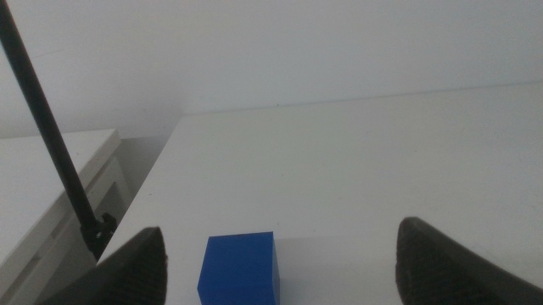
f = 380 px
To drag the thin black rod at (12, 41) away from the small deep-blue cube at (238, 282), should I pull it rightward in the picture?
No
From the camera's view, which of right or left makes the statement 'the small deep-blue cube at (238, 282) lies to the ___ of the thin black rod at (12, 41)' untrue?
Left
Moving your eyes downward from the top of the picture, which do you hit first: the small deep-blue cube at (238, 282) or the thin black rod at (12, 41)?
The thin black rod
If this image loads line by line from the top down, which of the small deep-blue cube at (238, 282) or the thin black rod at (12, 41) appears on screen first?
The thin black rod
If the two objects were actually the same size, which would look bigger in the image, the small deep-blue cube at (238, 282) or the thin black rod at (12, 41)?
The small deep-blue cube
